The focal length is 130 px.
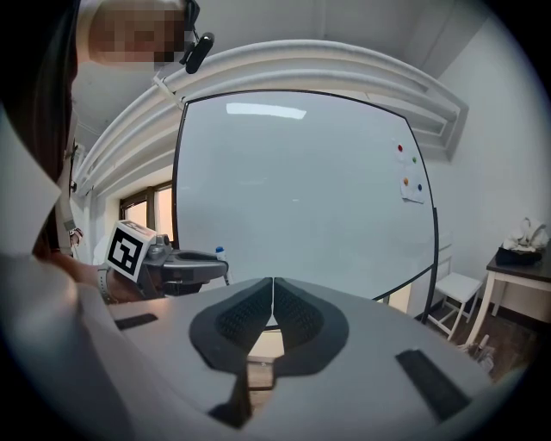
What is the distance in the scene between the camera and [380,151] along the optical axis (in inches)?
17.20

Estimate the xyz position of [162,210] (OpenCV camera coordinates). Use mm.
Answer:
(-1429, -87, 1323)

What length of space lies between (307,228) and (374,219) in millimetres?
266

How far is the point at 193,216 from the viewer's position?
0.37 metres

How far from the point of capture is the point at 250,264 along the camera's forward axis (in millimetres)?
371

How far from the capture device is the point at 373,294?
15.41 inches

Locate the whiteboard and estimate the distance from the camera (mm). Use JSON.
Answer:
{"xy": [301, 189], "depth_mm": 398}

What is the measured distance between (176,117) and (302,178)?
1.05 metres

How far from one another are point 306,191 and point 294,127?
0.793 ft

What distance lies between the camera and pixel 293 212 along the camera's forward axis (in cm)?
39.1

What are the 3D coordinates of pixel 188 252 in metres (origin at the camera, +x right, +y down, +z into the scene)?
(-0.166, 0.067, 0.217)

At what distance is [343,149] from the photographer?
42.0 cm

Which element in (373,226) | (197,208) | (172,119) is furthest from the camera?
(172,119)

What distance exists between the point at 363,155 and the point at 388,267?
0.46 meters

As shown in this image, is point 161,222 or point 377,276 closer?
point 377,276

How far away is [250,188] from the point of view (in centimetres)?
38.5

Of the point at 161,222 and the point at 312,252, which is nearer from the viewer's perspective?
the point at 312,252

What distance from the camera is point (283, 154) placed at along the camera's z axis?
0.40 m
